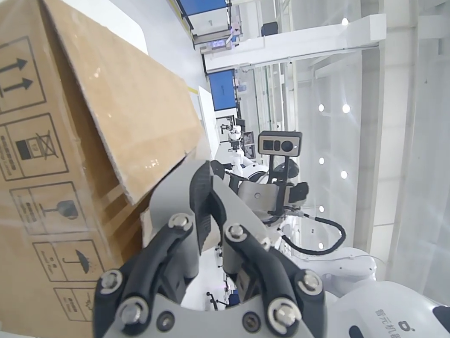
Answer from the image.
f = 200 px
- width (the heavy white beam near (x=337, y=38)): 0.61 m
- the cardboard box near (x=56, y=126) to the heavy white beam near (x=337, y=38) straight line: 5.67 m
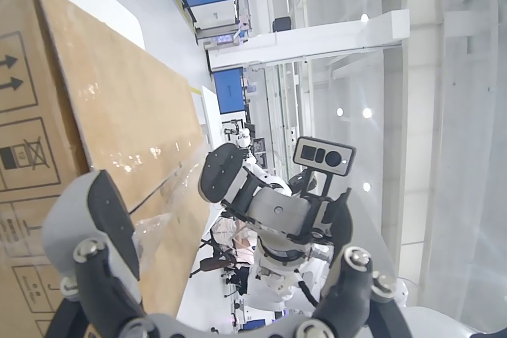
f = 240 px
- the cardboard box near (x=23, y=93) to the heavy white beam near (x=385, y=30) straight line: 5.09 m
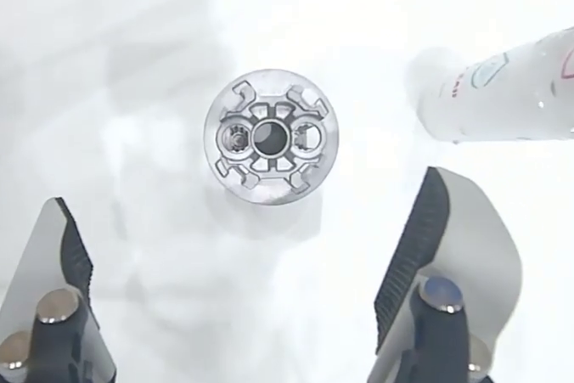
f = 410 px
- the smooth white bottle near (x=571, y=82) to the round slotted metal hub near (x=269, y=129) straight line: 0.11 m
